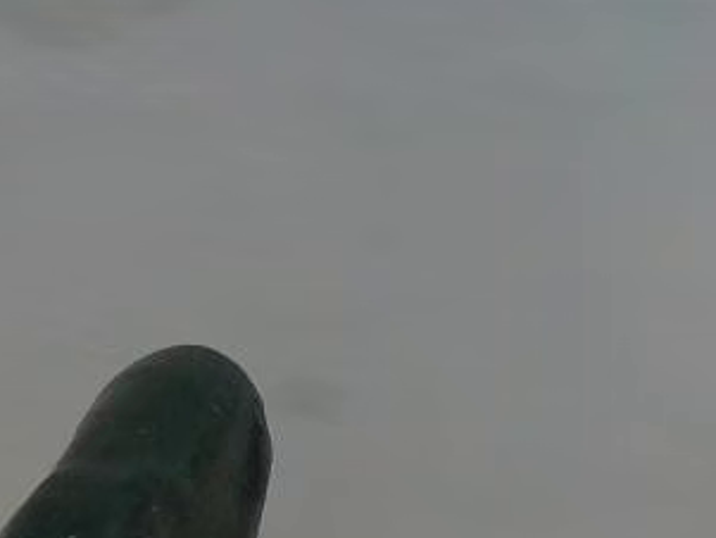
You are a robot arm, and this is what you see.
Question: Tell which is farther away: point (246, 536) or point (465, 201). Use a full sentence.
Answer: In terms of distance to the camera, between point (246, 536) and point (465, 201) the larger belongs to point (465, 201).

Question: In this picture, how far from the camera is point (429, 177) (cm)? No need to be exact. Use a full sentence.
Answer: The distance between the lens and point (429, 177) is 33 centimeters.

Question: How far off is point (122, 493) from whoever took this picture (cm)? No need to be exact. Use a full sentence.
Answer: Relative to the camera, point (122, 493) sits at a depth of 7 centimeters.

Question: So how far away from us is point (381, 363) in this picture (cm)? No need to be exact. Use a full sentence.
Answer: Along the camera's viewing axis, point (381, 363) is 36 centimeters out.

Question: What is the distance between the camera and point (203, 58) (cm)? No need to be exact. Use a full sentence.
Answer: The picture puts point (203, 58) at a depth of 31 centimeters.

